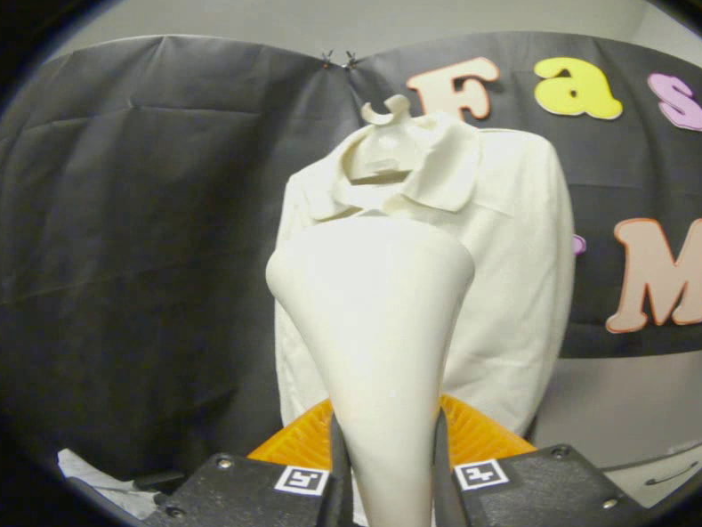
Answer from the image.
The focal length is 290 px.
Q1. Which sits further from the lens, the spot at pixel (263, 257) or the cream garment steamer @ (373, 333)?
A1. The spot at pixel (263, 257).

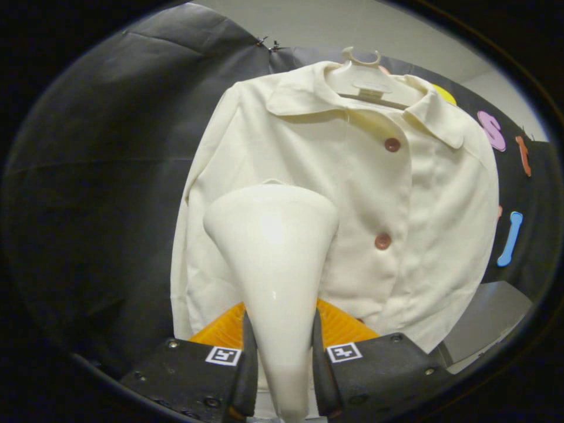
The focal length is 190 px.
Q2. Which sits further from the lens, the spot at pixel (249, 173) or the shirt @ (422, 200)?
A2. The spot at pixel (249, 173).

